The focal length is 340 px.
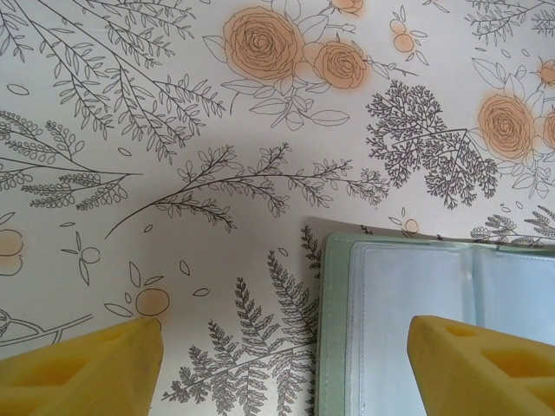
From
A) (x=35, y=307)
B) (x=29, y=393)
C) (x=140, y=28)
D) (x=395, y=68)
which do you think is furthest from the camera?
(x=395, y=68)

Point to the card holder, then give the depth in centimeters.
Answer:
(408, 295), 15.6 centimeters

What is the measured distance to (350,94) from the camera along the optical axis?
6.80 inches

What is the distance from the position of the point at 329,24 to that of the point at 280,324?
152 mm

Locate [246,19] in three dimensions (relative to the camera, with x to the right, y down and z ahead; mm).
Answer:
(-17, -93, 165)

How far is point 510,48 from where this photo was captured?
206mm

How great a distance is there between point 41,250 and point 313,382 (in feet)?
0.404

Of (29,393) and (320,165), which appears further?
(320,165)

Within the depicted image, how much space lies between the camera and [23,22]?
0.139 m

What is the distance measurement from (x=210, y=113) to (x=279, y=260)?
0.073 m

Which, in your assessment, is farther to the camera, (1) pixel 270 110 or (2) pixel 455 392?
(1) pixel 270 110

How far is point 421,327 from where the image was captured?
0.283ft

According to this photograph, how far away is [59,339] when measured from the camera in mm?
126

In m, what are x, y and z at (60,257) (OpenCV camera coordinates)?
(-0.085, 0.019, 0.130)

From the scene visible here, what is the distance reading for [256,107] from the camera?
0.159 metres

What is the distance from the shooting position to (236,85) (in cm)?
15.8

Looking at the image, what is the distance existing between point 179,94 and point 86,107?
3.9cm

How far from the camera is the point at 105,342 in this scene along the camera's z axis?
76 millimetres
